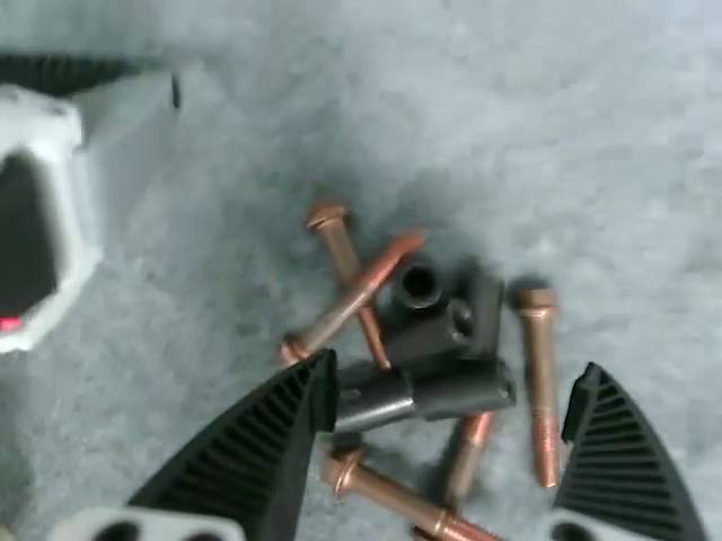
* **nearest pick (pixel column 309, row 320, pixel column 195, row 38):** Pixel column 309, row 320.
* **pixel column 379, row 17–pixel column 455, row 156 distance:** 7.9 cm.
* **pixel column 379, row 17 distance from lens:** 24.1 cm.
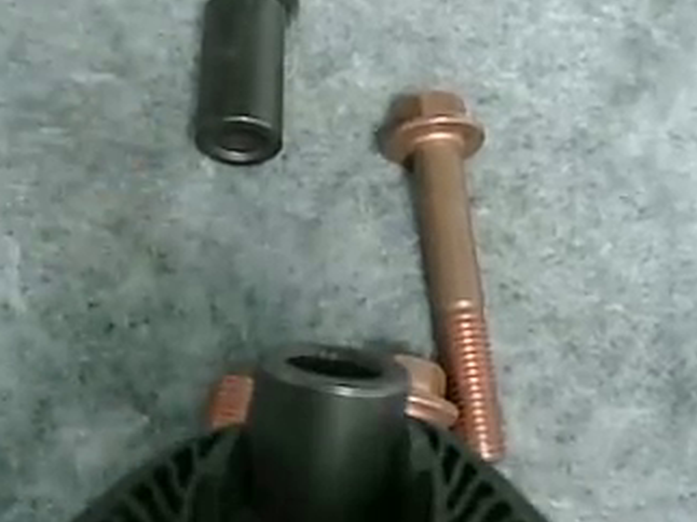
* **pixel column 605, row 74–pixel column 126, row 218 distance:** 10.9 cm.
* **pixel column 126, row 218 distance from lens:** 19.5 cm.
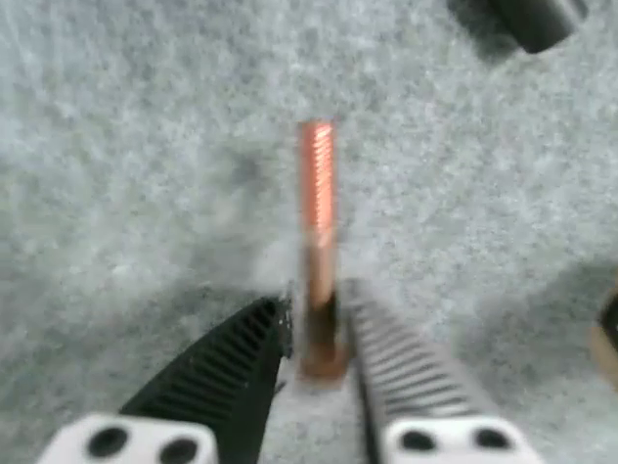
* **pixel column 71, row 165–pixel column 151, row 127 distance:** 2.6 cm.
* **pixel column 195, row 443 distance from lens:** 7.2 cm.
